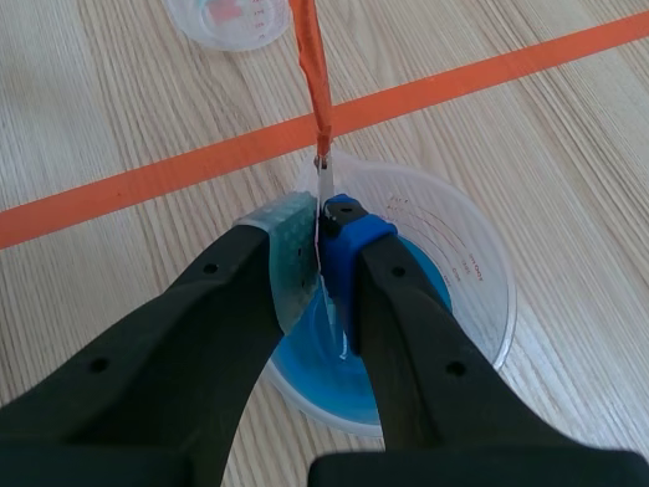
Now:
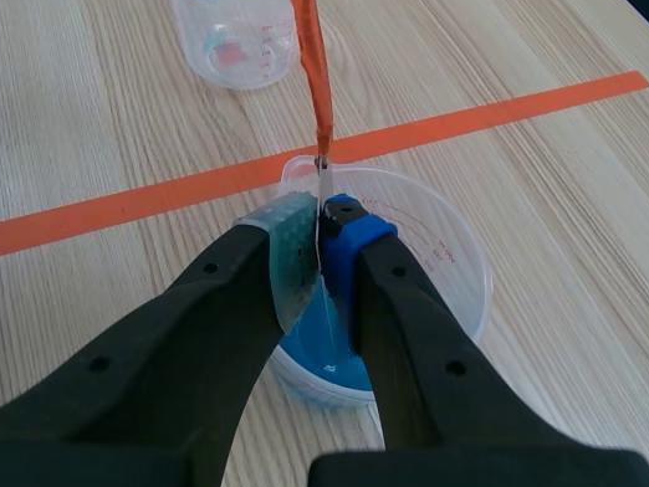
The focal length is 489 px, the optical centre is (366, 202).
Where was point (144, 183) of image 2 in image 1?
[140, 163]
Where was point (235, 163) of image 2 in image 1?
[234, 136]
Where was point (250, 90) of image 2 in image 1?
[247, 51]
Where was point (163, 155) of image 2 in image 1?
[157, 132]
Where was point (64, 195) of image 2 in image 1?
[58, 181]
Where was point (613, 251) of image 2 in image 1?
[647, 217]
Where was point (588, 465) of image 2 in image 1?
on the gripper
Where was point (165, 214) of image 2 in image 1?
[164, 197]
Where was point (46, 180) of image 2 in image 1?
[39, 166]
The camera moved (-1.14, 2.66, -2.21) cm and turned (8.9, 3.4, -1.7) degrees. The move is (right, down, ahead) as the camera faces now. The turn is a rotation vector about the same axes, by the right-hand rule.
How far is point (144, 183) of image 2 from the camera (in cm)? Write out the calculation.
Same point in image 1: (140, 163)
Lens distortion: small
With the camera's turn undone = (140, 163) rotated by (-8.9, -3.4, 1.7) degrees = (104, 232)
Parallax in y = 232 − 183 = 49 px
Pixels from centre = 232 − 202 = 30 px
Depth = (focal length × move down − pixels from centre × move ahead) ÷ parallax = (489 × 2.66 − 30 × (-2.21)) ÷ 49 = (1300.74 − (-66.3)) ÷ 49 = 1367.04 ÷ 49 = 27.9 cm
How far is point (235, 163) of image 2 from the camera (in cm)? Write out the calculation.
Same point in image 1: (234, 136)
Lens distortion: small
With the camera's turn undone = (234, 136) rotated by (-8.9, -3.4, 1.7) degrees = (205, 208)
Parallax in y = 208 − 163 = 45 px
Pixels from centre = 208 − 202 = 6 px
Depth = (focal length × move down − pixels from centre × move ahead) ÷ parallax = (489 × 2.66 − 6 × (-2.21)) ÷ 45 = (1300.74 − (-13.26)) ÷ 45 = 1314 ÷ 45 = 29.2 cm
